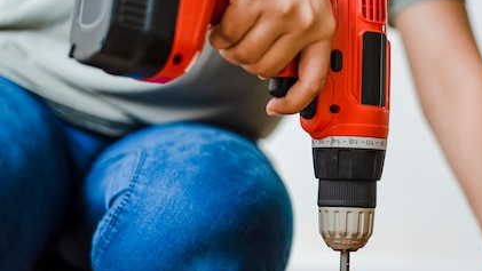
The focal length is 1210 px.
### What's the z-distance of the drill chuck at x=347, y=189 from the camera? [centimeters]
89.4 cm

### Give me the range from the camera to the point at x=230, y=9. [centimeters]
83.7 cm

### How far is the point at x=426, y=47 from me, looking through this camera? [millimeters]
1242 mm

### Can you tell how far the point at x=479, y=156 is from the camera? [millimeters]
1166 mm

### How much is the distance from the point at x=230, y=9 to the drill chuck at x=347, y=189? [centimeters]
16.0 cm

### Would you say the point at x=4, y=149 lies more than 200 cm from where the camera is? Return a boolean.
false

